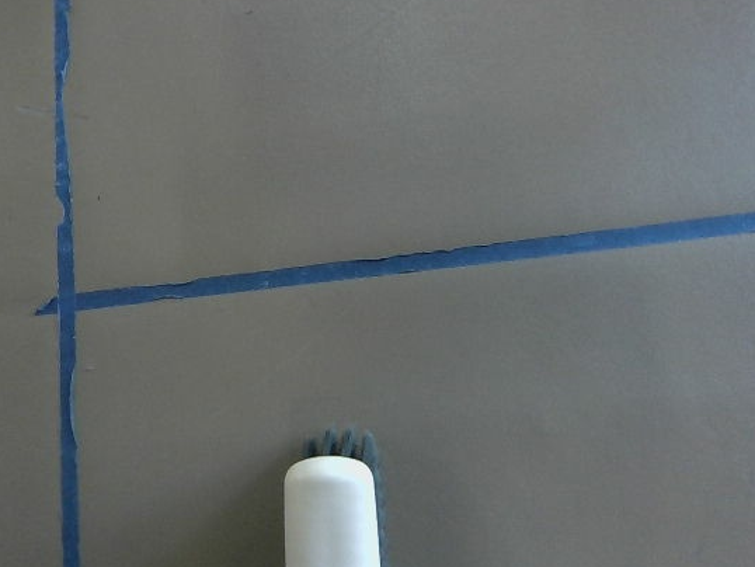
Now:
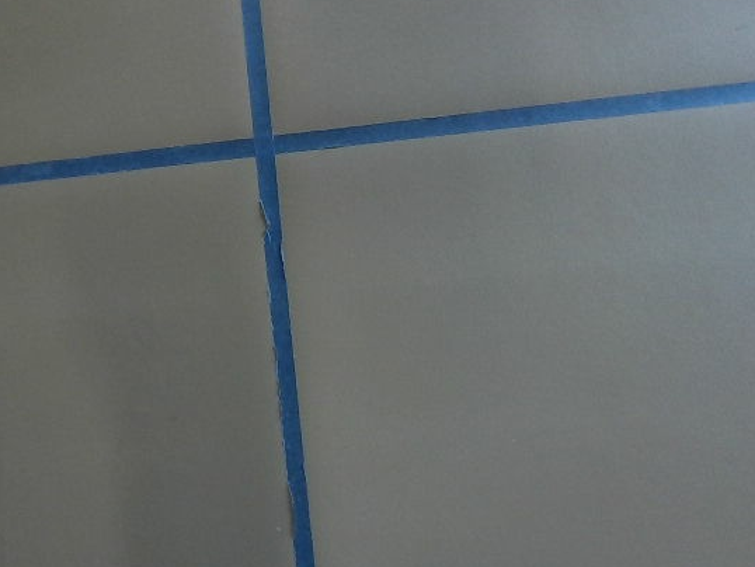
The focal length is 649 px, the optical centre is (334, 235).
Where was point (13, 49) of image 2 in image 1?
[547, 120]
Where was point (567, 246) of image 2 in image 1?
out of view
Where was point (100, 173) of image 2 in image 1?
[652, 243]
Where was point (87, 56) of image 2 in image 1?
[629, 125]
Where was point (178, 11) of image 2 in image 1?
[725, 78]
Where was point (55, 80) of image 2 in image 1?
[595, 149]
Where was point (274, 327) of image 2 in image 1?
out of view
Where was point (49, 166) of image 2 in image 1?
[594, 236]
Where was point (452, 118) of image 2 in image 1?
out of view
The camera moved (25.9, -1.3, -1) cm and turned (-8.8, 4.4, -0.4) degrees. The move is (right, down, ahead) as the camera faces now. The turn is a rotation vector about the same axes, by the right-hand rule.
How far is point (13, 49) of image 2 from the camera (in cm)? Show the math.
Same point in image 1: (547, 120)
Lens distortion: small
Without the rotation = (547, 120) rotated by (8.8, -4.4, 0.4) degrees = (501, 19)
Shift in x = 501 - 13 = 488 px
Pixels from centre = 501 - 334 = 167 px
Depth = (focal length · move right - pixels from centre · move ahead) / shift = (649 · 25.9 - 167 · (-1)) / 488 = (16809.1 - (-167)) / 488 = 16976.1 / 488 = 34.8 cm
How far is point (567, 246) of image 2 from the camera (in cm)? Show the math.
Same point in image 1: out of view, so can't triangulate
Depth by eye ≈ 33.1 cm
